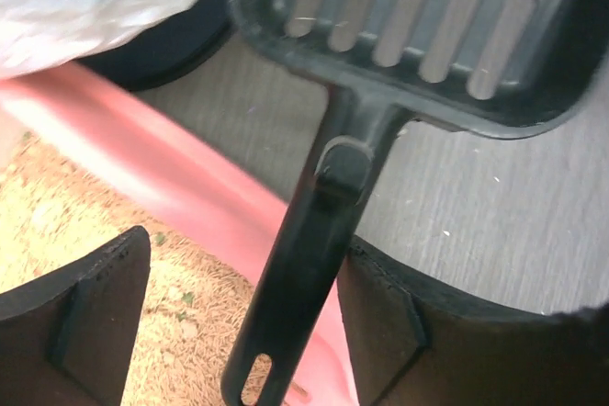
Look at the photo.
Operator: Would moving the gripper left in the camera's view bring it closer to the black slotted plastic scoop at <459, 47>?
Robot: no
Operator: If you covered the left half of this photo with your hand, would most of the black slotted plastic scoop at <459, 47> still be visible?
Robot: yes
